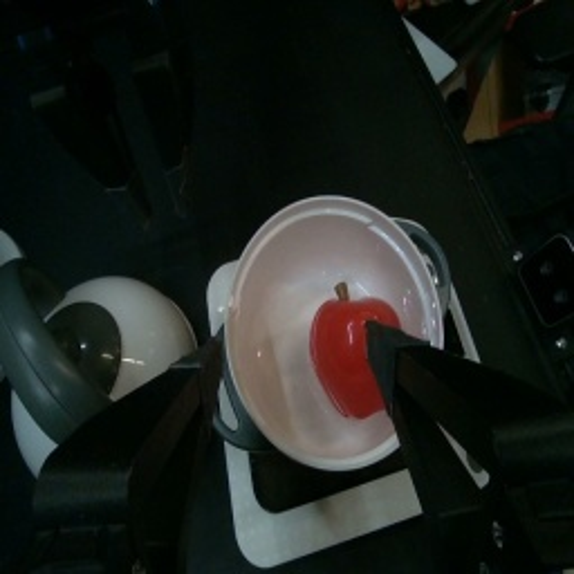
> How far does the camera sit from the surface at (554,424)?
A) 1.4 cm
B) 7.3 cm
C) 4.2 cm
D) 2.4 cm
B) 7.3 cm
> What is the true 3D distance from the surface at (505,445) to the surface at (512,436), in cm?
0.2 cm
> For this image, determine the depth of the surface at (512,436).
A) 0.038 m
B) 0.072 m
B) 0.072 m
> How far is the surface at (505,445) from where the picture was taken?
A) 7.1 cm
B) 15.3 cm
A) 7.1 cm
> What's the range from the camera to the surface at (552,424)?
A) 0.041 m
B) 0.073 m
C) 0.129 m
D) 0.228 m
B) 0.073 m
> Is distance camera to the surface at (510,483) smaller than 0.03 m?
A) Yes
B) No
B) No
